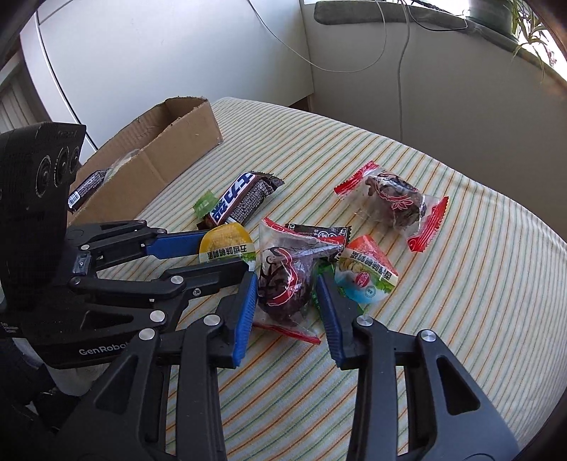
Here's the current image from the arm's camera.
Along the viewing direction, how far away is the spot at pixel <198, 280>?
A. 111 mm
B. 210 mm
A
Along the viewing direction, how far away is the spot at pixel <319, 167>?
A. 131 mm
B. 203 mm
B
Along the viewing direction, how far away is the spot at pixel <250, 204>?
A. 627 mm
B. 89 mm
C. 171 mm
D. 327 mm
C
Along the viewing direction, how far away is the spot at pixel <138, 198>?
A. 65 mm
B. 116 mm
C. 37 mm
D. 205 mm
D
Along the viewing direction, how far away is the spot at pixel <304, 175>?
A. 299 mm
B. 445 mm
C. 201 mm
C
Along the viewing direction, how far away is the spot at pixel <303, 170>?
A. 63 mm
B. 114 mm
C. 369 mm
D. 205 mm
D
